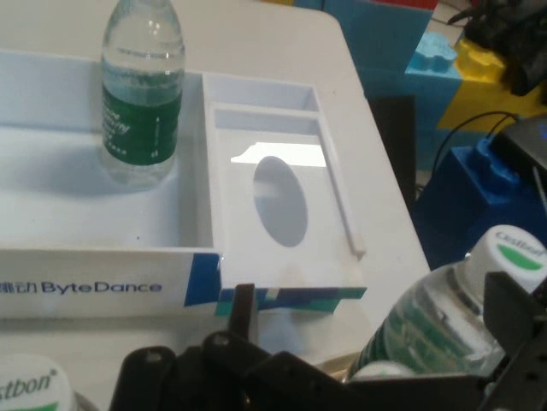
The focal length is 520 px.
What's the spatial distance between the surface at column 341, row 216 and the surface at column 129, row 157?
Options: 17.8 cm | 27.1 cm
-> 17.8 cm
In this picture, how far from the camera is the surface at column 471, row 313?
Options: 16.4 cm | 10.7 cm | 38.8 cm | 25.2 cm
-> 25.2 cm
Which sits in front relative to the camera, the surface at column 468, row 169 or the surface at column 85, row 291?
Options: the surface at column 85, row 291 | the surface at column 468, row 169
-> the surface at column 85, row 291
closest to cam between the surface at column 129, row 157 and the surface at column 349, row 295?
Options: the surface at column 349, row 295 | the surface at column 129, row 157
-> the surface at column 349, row 295
